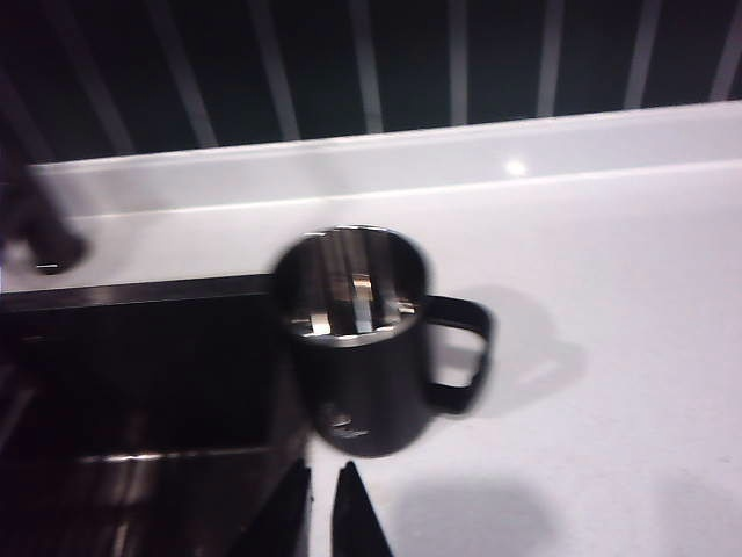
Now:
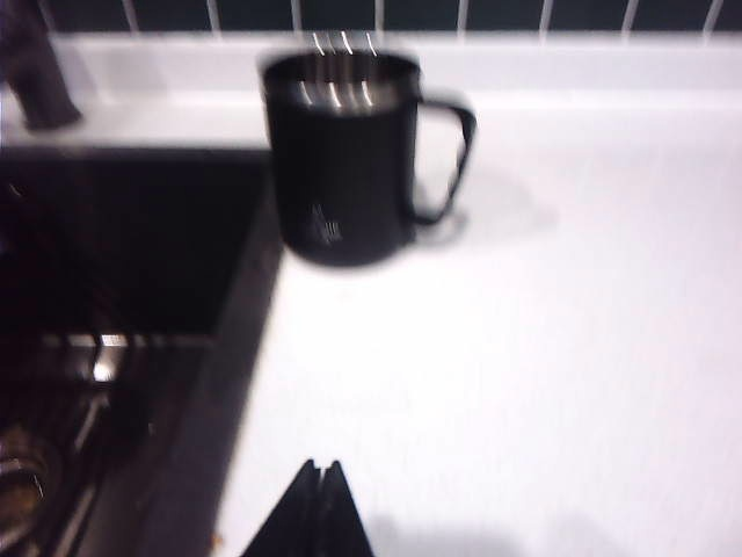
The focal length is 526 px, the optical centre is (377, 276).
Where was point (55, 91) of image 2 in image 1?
[56, 232]
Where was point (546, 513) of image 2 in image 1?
out of view
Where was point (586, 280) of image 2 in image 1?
[622, 448]
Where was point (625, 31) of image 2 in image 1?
[630, 109]
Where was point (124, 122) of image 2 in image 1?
[130, 253]
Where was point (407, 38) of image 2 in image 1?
[409, 137]
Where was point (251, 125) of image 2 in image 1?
[258, 246]
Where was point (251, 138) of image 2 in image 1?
[260, 266]
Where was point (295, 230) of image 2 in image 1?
[319, 421]
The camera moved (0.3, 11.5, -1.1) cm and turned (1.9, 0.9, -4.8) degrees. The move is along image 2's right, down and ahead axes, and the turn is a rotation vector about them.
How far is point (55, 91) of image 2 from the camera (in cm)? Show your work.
In image 1: (56, 232)
Lens distortion: small
Corrected for the turn = (56, 232) rotated by (-1.9, -0.9, 4.8) degrees = (50, 222)
Parallax in y = 222 - 91 = 131 px
Pixels from centre = 222 - 276 = -54 px
Depth = (focal length × move down - pixels from centre × move ahead) / parallax = (526 × 11.5 - (-54) × (-1.1)) / 131 = (6049 - 59.4) / 131 = 5989.6 / 131 = 45.7 cm
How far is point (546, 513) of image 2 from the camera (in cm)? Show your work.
In image 1: out of view, so can't triangulate
Depth ≈ 19.9 cm
